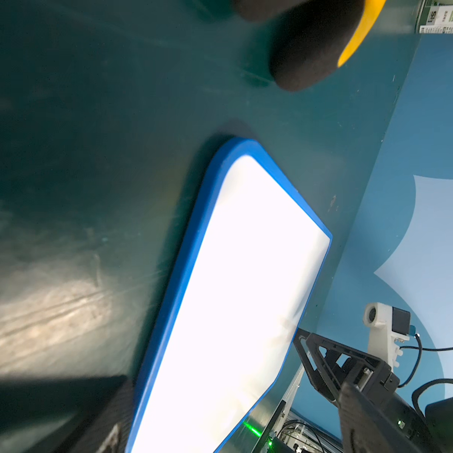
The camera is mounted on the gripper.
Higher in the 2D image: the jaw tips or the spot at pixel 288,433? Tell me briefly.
In the 2D image, the jaw tips appear higher than the spot at pixel 288,433.
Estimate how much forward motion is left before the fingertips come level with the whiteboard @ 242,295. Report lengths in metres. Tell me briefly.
Something like 0.061 m.
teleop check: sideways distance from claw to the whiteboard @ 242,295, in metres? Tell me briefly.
Looks like 0.003 m to the right.
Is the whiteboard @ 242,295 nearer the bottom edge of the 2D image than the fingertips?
No.
